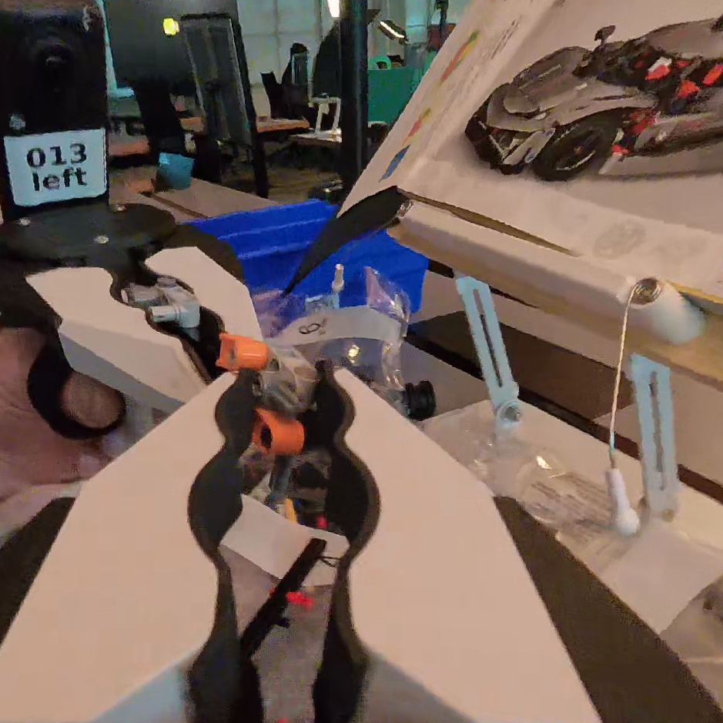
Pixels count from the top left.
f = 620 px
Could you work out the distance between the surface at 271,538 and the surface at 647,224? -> 236 millimeters
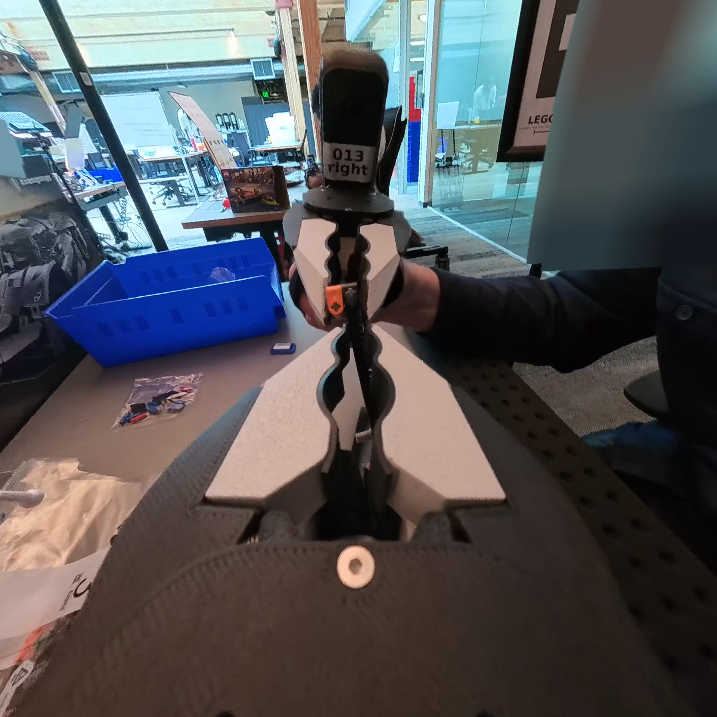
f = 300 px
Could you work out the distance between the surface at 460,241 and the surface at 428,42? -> 2202 millimeters
